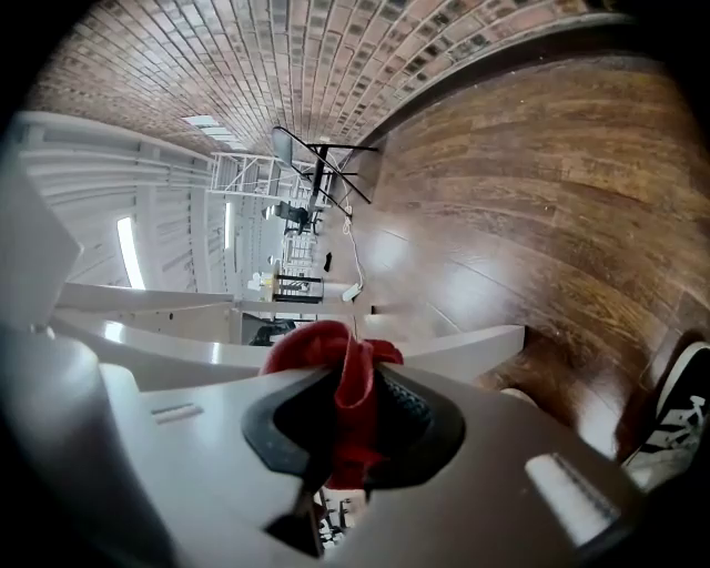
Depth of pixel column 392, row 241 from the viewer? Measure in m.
0.828 m from the camera.
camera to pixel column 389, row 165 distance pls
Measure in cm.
Depth: 89.5 cm.
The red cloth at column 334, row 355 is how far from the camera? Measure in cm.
The depth is 10.4 cm.
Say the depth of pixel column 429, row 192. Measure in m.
The camera is 0.588 m from pixel column 429, row 192.
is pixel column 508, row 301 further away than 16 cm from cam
Yes
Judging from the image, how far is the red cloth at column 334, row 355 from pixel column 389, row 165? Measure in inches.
Somewhere around 43.2 in.
